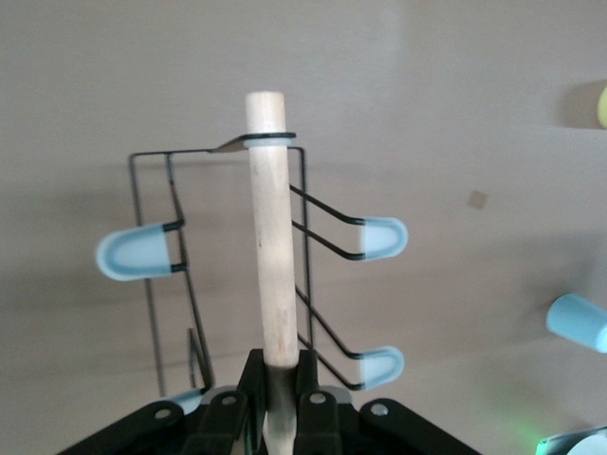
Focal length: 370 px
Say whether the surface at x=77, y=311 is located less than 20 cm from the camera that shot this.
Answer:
no
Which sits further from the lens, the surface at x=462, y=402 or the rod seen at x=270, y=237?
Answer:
the surface at x=462, y=402
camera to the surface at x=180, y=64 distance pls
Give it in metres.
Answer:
0.381 m
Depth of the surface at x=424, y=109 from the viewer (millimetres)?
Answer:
472 mm
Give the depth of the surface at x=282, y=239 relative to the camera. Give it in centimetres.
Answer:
13.0 cm
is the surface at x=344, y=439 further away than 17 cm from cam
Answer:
no
